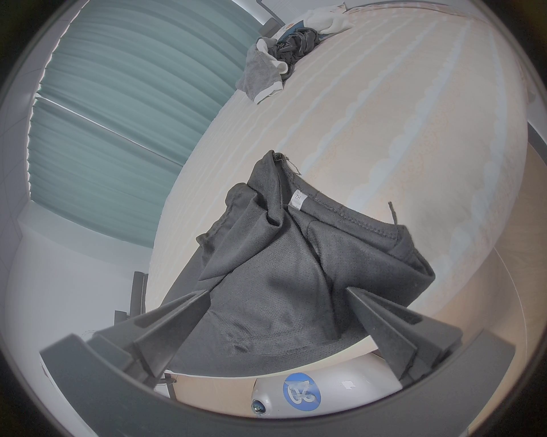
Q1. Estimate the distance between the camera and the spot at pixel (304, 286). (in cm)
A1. approximately 10.1 centimeters

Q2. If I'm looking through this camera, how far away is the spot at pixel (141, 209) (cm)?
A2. approximately 158.3 centimeters

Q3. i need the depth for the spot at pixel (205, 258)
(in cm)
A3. approximately 22.3 centimeters

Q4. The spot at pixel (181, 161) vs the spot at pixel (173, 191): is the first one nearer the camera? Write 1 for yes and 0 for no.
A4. 0

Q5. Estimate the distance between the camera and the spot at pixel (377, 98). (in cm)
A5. approximately 11.4 centimeters

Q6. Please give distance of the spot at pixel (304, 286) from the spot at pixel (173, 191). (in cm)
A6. approximately 129.6 centimeters

